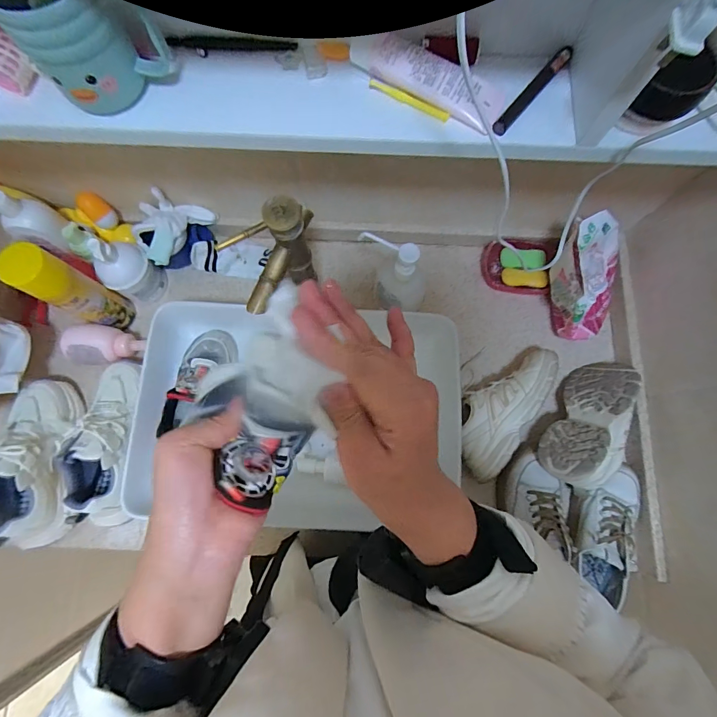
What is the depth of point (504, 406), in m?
0.592
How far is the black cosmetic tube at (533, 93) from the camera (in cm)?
35.6
